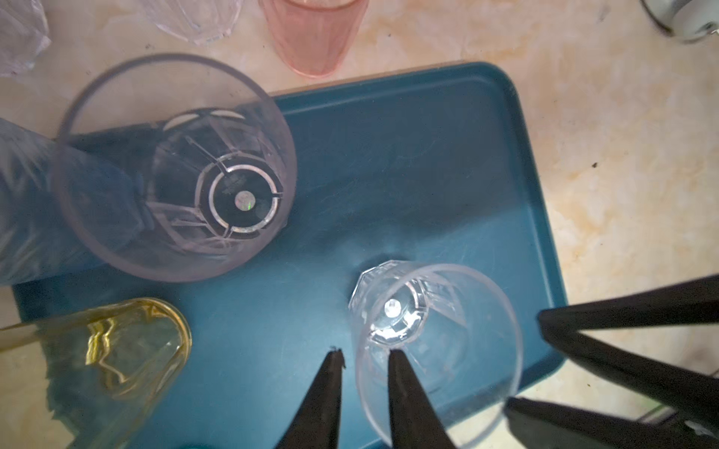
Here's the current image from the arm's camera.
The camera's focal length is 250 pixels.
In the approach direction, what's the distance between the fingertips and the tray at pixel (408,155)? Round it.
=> around 15 cm
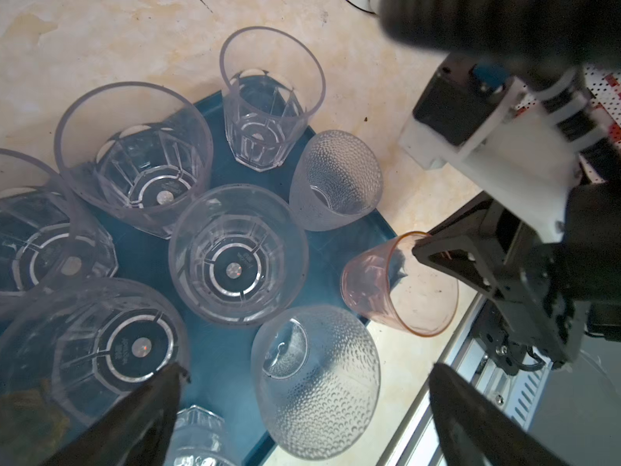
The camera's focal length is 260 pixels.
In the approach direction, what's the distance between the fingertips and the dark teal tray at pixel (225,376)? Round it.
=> around 8 cm
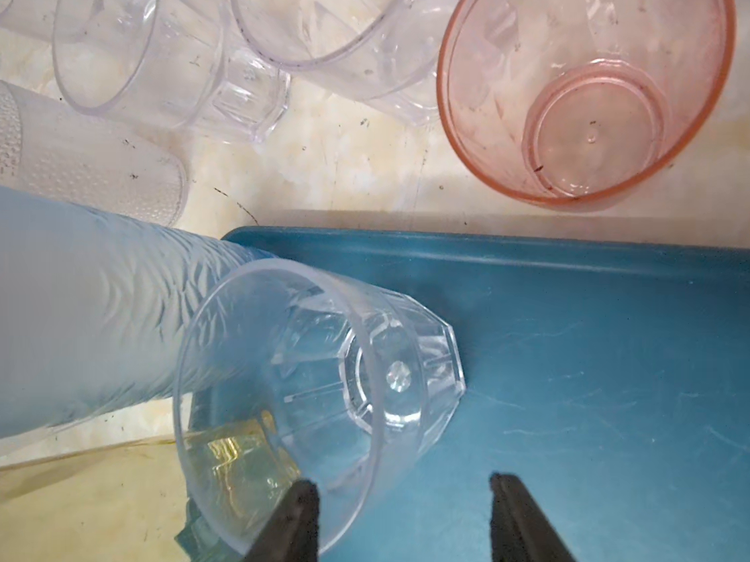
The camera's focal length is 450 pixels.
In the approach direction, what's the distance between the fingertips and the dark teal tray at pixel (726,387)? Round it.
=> around 6 cm
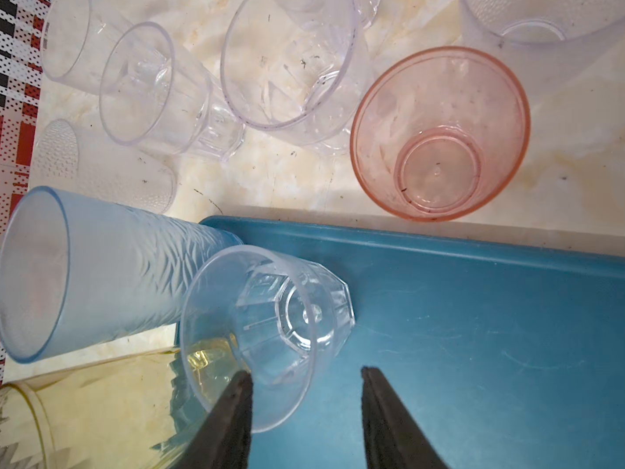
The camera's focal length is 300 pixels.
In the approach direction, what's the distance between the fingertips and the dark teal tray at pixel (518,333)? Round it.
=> around 7 cm
